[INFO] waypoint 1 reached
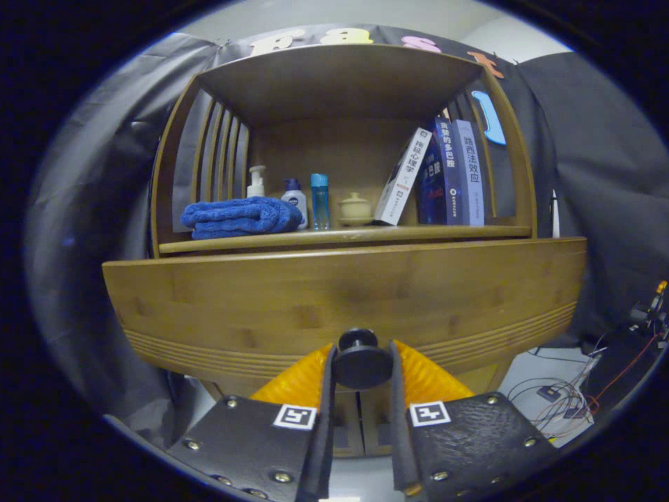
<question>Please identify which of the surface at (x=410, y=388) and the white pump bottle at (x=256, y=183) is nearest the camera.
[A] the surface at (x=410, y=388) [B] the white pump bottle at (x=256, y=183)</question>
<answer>A</answer>
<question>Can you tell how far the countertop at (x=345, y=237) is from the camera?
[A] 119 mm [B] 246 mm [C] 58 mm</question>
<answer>B</answer>
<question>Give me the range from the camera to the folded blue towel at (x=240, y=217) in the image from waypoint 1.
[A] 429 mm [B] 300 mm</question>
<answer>B</answer>
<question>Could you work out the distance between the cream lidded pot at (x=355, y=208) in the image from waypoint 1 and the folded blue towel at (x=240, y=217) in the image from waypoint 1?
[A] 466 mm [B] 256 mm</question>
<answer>B</answer>
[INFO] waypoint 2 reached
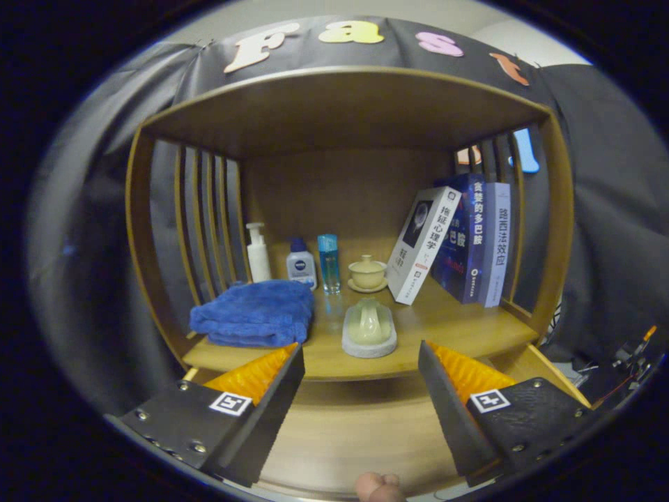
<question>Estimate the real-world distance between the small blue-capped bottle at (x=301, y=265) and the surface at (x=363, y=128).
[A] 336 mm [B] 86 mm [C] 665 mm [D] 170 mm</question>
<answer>A</answer>
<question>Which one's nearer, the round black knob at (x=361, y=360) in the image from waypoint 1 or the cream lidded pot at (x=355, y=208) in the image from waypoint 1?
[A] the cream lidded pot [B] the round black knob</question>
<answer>B</answer>
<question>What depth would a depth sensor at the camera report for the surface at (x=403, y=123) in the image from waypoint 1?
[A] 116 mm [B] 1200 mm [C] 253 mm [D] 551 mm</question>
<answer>D</answer>
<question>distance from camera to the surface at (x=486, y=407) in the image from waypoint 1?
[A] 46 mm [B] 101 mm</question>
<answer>A</answer>
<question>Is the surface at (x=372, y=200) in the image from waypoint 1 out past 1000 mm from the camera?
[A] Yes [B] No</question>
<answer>B</answer>
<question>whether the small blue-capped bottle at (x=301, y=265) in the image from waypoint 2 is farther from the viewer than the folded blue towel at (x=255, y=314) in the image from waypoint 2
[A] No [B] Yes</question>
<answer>B</answer>
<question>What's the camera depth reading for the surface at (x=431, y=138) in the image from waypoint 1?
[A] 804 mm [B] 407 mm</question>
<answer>B</answer>
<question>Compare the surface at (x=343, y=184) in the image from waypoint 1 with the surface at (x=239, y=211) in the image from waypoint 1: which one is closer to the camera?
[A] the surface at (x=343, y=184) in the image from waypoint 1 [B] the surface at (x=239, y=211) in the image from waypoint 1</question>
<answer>B</answer>
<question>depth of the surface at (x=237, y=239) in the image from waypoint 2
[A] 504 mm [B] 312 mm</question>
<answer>A</answer>
